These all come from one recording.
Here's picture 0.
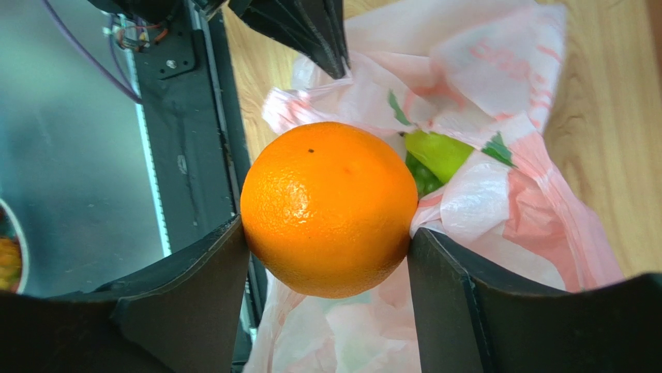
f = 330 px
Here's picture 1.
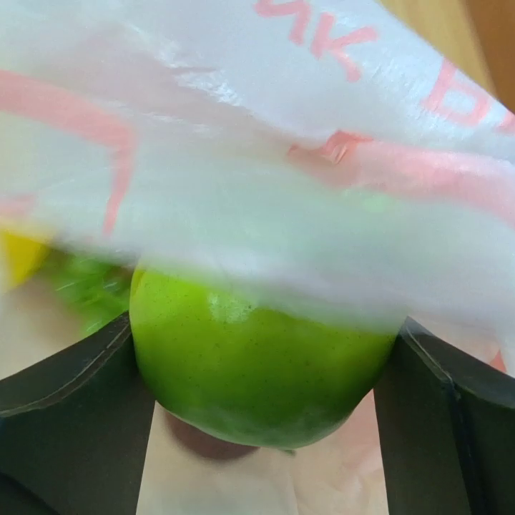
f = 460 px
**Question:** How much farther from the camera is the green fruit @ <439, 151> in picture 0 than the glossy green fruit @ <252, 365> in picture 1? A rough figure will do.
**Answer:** 168 mm.

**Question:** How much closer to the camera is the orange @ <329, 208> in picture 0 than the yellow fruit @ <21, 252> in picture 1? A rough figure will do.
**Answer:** 129 mm.

